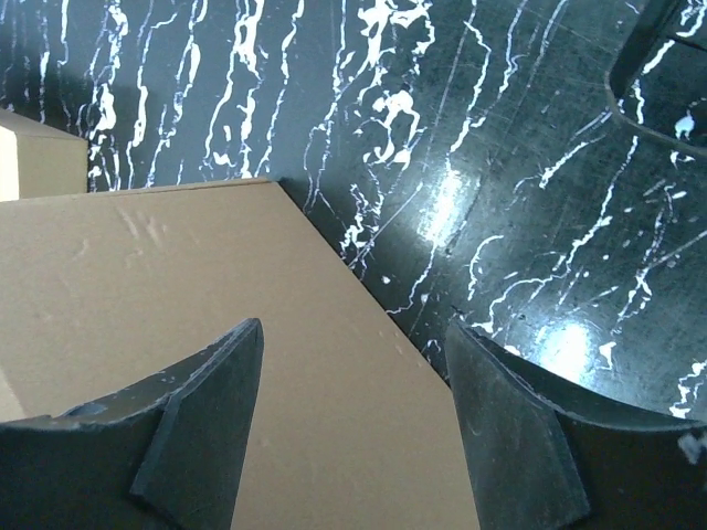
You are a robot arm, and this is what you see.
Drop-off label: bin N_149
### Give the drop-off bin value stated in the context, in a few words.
bin N_149

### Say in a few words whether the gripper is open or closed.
Open

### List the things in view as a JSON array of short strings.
["two dark gripper fingers", "large brown cardboard piece", "smaller cardboard piece at the left edge", "black surface with white marbling", "black-rimmed object at the top right"]

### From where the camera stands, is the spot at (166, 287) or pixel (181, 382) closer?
pixel (181, 382)

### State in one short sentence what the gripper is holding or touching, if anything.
The gripper does not appear to be holding anything, though a cardboard surface is between or just beyond its fingers.

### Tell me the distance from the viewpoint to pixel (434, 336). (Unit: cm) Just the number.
25.5

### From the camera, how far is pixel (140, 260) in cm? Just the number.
20.1

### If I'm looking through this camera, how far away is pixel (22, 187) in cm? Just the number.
39.0

